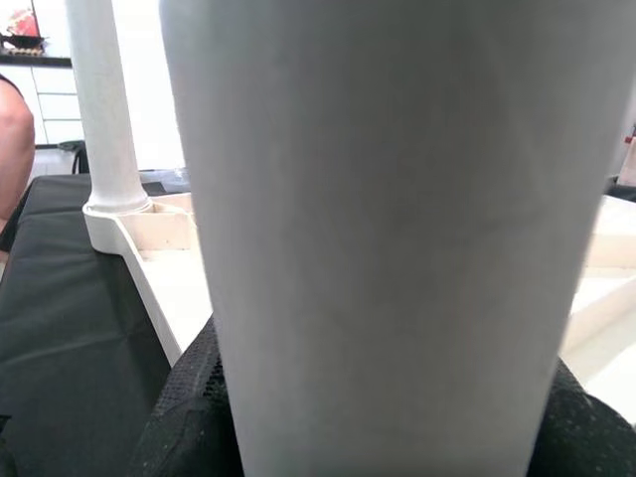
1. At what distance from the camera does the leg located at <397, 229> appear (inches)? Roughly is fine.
2
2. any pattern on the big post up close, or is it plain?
Plain, smooth grey
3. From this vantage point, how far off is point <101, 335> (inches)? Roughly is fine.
10
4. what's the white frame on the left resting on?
It's resting on a surface covered with black material.
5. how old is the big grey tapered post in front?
Can't tell from a photo.
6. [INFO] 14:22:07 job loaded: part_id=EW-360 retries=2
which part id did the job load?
The job loaded part id EW-360.
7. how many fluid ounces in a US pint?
A US pint is 16 US fluid ounces.
